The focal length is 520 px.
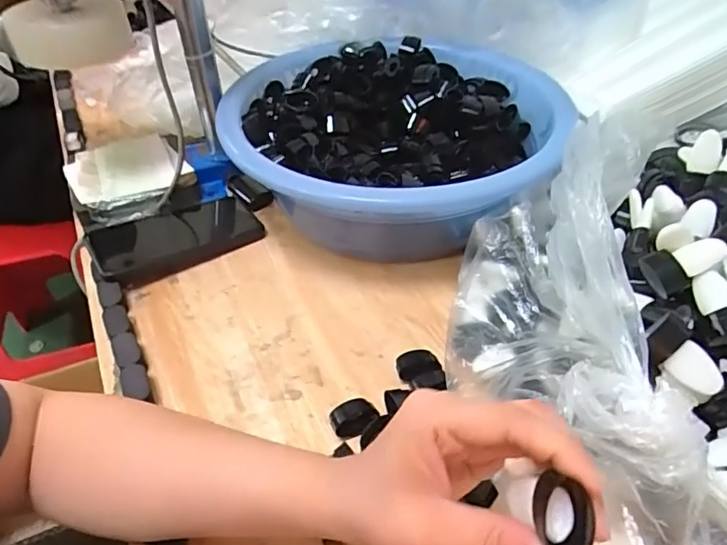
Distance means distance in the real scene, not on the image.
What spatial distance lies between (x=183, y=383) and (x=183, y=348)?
0.123 feet

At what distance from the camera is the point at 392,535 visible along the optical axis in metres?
0.215

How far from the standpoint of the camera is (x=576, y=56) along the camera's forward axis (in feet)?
2.220

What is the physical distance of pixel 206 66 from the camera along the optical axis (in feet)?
1.809

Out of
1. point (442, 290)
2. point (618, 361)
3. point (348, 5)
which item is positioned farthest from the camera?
point (348, 5)

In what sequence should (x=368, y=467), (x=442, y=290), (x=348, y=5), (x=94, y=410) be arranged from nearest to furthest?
(x=368, y=467)
(x=94, y=410)
(x=442, y=290)
(x=348, y=5)

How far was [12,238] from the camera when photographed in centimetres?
90.6

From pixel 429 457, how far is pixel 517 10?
2.126 feet

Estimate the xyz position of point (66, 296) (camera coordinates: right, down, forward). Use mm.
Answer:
(-818, 67, 1446)

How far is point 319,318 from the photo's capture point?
466mm

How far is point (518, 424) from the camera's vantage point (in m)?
0.204

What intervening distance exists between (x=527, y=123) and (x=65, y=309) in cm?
136.1

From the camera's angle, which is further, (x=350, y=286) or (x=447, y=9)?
(x=447, y=9)

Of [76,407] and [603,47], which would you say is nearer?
[76,407]

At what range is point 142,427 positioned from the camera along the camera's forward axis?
0.301 meters

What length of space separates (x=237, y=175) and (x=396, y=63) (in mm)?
234

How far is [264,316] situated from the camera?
0.466 m

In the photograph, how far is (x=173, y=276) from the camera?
0.503 metres

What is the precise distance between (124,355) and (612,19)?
67.4cm

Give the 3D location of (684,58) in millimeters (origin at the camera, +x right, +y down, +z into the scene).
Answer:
(348, -231, 574)

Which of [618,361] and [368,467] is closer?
[368,467]

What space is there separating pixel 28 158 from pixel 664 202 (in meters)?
0.892

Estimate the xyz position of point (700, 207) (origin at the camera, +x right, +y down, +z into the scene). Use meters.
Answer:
(0.258, -0.049, 0.398)
